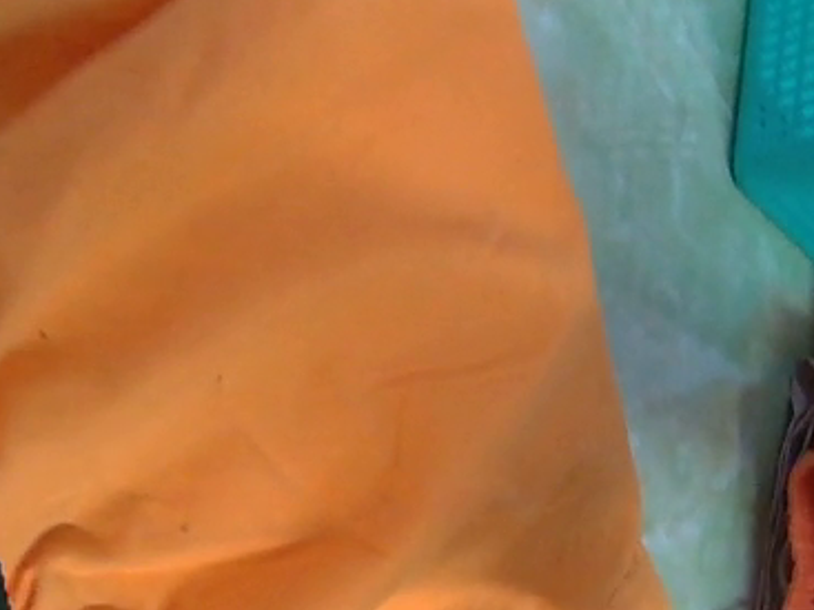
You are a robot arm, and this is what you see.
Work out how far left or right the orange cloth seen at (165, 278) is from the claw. 0.056 m to the left.
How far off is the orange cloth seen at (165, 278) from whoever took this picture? 0.184 m.
